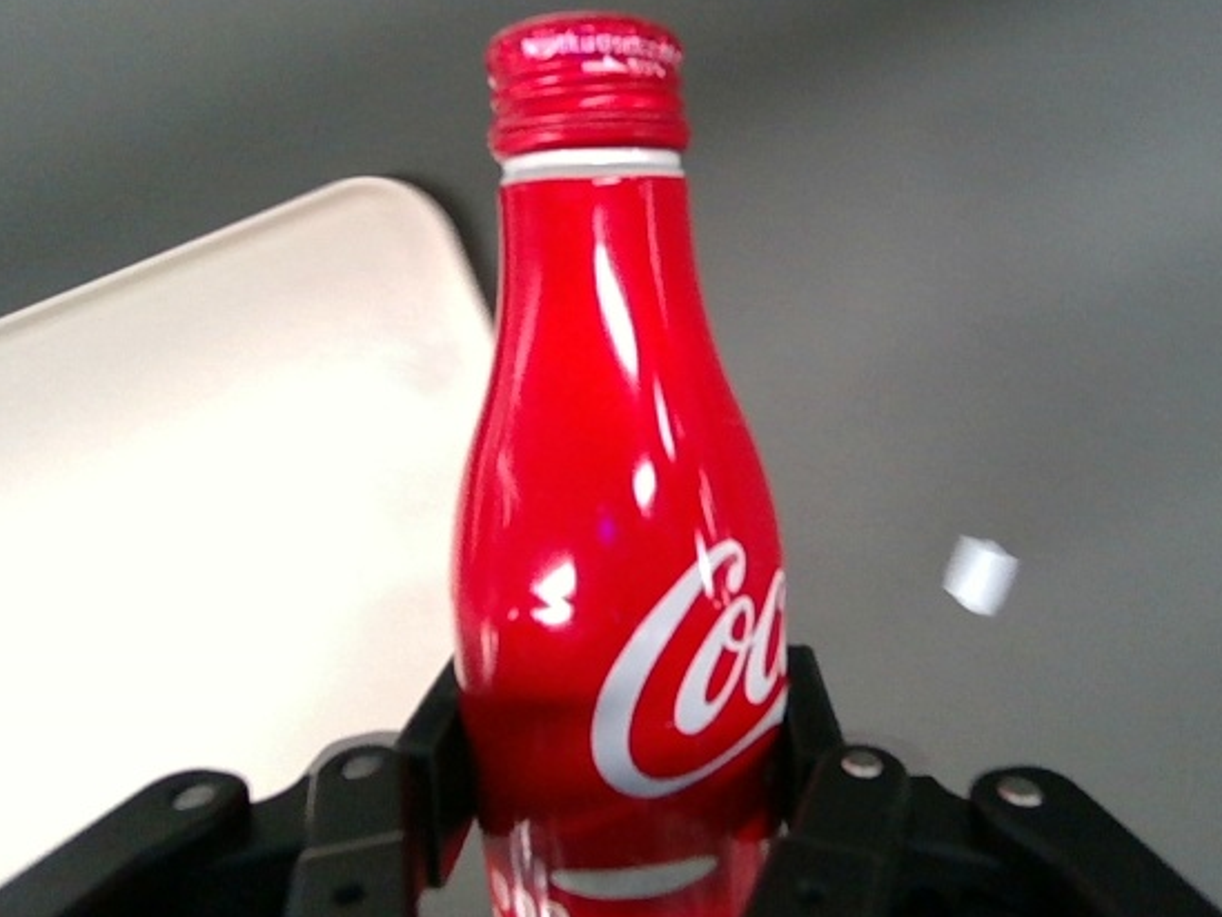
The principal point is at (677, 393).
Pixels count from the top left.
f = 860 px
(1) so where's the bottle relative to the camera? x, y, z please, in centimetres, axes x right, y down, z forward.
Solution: [-0.8, 1.7, 11.0]
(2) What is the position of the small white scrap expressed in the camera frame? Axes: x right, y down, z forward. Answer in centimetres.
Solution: [13.8, 8.3, 39.0]
